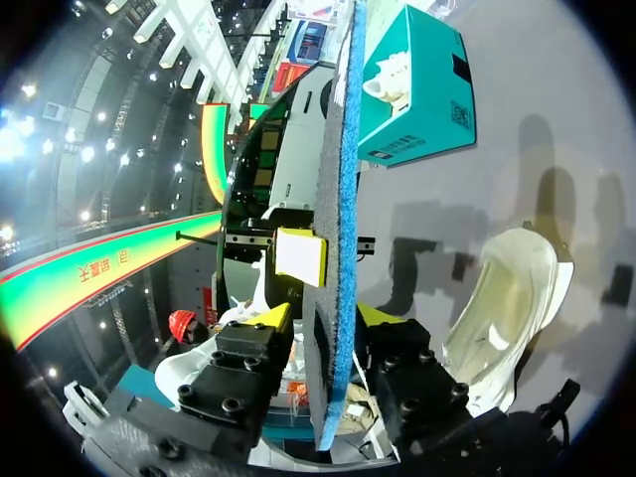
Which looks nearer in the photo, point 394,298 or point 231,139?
point 394,298

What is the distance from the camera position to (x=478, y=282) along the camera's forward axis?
0.527 feet

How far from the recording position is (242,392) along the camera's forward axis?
52mm

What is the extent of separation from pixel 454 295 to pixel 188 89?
7.361 m

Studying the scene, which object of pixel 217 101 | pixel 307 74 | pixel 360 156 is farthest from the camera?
pixel 217 101

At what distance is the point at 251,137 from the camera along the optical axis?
2.355 meters

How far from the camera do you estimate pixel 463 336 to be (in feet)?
0.558

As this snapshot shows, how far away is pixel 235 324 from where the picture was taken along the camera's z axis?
0.277 ft

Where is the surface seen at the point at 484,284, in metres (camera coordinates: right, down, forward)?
(0.160, 0.055, 0.158)

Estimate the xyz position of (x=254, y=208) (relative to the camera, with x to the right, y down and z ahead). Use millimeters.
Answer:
(-835, -256, 2512)

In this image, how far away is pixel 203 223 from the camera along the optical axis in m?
5.900

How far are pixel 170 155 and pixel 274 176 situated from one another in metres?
4.826

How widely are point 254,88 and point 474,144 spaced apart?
24.410 feet

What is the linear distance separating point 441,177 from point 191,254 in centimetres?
690.5

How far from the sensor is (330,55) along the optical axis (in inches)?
192.22

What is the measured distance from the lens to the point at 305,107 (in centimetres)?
235.6

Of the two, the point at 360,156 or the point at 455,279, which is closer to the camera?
the point at 455,279
